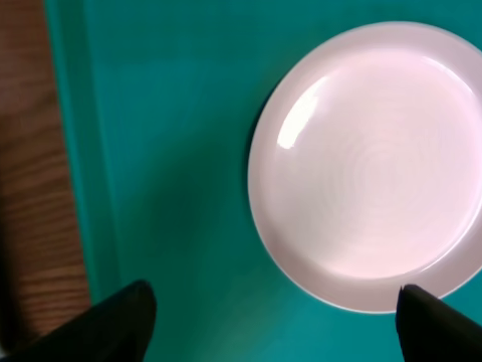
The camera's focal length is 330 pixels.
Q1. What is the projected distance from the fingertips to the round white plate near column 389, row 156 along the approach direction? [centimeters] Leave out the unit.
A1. 13.8

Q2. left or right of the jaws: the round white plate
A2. right

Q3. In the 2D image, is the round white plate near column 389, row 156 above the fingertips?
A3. yes

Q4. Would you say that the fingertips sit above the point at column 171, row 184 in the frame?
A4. no

